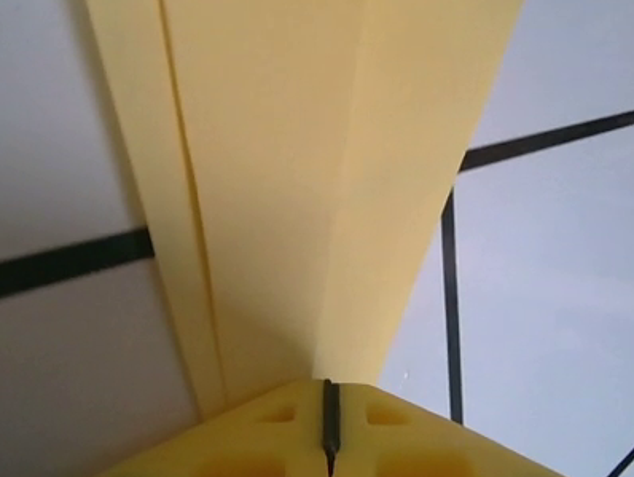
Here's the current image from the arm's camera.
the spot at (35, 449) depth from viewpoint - 0.072 meters
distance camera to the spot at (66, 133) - 0.069 meters
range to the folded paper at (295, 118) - 0.090 meters
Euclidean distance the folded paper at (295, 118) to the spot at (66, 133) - 0.033 meters
